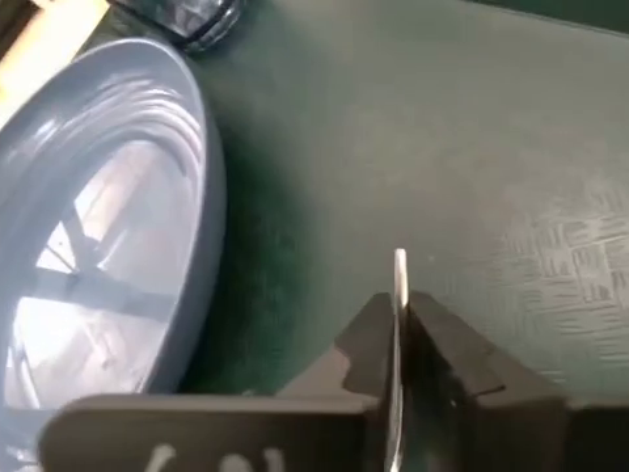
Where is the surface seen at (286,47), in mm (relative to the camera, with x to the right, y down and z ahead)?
(-14, -95, 217)

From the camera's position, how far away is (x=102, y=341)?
210mm

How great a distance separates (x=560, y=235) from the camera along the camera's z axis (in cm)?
11.5

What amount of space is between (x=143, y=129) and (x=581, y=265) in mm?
226

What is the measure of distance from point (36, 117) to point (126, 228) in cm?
11.9

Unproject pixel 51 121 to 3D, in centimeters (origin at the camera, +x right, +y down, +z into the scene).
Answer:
(-16.5, -7.2, 28.3)

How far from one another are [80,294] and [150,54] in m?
0.13

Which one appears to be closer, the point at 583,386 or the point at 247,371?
the point at 583,386

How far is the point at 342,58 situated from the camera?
191 millimetres

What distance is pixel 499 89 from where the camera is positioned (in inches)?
5.56

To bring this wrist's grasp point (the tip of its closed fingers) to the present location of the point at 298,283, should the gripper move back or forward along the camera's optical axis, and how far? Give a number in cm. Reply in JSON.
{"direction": "forward", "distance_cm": 5.5}

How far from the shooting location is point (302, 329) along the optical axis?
15.5cm

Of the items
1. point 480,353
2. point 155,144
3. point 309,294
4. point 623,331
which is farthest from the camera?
point 155,144

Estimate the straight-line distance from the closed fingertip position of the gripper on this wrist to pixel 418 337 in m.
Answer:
0.02

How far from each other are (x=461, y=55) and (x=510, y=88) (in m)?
0.03

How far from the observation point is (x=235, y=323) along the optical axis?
174 mm

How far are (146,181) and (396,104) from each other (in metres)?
0.14

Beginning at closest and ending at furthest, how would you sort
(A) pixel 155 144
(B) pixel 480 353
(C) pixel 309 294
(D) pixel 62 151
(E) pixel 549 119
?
(B) pixel 480 353, (E) pixel 549 119, (C) pixel 309 294, (A) pixel 155 144, (D) pixel 62 151

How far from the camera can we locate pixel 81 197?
0.880 ft

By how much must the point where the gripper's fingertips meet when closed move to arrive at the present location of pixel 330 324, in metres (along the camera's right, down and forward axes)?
(-0.016, 0.012, 0.041)

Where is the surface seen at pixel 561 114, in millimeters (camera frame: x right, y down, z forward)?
(78, -38, 126)

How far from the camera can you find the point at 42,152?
286 mm

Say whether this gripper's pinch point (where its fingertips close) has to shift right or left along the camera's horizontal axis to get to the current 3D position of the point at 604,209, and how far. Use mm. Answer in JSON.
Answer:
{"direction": "right", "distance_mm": 60}

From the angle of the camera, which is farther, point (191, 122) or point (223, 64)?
point (223, 64)

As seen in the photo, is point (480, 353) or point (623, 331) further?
point (623, 331)

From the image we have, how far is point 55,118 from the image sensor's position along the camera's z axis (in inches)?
11.11

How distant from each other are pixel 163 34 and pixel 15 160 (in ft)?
0.41
